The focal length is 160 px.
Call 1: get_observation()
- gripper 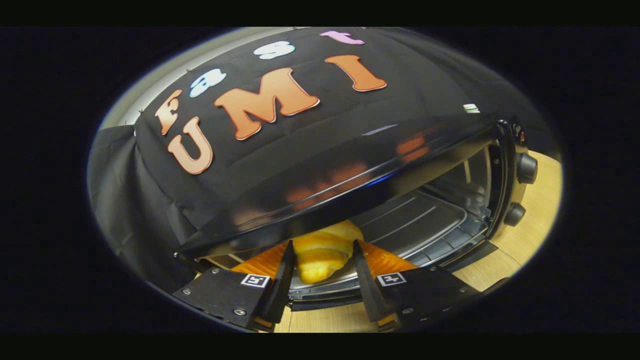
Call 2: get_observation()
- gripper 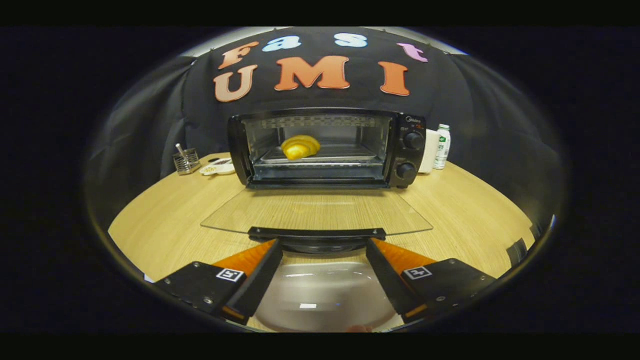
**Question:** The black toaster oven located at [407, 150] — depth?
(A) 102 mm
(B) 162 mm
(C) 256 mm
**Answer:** (C)

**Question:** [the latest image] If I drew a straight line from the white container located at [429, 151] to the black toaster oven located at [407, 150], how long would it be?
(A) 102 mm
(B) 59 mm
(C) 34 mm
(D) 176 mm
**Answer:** (D)

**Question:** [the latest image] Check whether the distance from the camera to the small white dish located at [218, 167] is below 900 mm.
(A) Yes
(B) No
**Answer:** (A)

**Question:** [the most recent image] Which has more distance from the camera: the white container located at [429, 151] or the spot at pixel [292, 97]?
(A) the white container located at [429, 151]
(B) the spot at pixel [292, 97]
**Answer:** (B)

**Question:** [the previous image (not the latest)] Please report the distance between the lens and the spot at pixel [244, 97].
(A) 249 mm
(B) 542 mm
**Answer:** (B)

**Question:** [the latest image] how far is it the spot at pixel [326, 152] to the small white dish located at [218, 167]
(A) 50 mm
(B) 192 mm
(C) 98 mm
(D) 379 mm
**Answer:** (D)

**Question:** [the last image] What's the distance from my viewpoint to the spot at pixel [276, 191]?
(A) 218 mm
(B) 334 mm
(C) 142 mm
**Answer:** (B)

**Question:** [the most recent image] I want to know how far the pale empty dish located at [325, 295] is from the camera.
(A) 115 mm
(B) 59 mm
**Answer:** (A)

